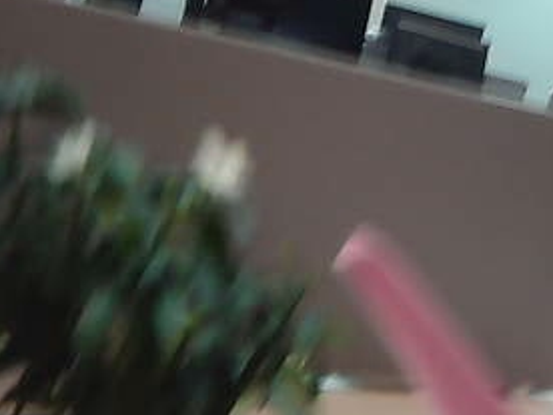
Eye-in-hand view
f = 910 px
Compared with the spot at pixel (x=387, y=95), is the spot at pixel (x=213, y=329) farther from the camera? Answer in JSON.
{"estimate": false}
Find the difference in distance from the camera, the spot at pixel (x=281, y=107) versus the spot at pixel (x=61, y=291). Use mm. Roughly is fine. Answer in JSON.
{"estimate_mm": 608}
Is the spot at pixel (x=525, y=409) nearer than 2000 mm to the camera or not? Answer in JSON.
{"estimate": true}
